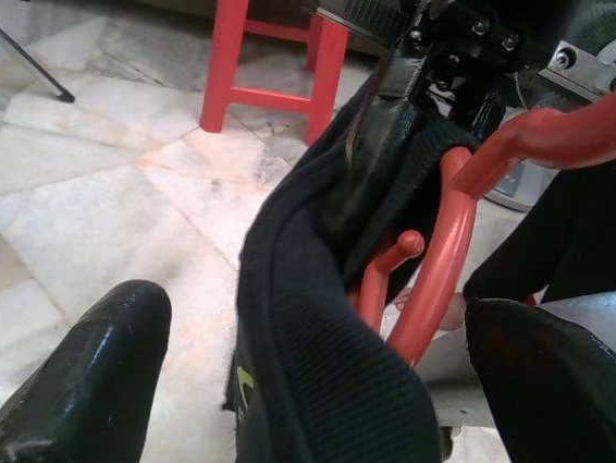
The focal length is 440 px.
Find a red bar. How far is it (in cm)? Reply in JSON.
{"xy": [250, 97], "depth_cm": 106.3}
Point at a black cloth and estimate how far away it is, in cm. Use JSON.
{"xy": [565, 247], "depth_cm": 67.5}
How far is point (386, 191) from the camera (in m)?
0.120
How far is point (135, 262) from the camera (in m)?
0.902
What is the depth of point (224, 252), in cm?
95.2
